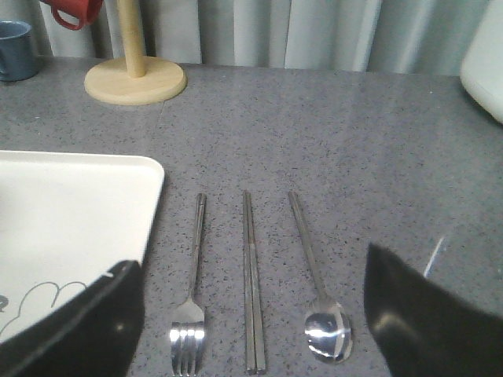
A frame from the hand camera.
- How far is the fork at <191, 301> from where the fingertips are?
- Close to 19.5 cm.
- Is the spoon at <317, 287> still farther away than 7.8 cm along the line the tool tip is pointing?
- Yes.
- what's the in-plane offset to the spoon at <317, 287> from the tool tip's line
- Approximately 5.3 cm right and 12.8 cm down.
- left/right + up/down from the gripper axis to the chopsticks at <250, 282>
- The gripper should go 0.3 cm left and 12.6 cm down.
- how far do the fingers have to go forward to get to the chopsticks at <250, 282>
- Estimated 17.9 cm.
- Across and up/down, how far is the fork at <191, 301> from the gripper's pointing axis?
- The alignment correction needed for the fork at <191, 301> in the gripper's frame is 4.8 cm left and 12.0 cm down.
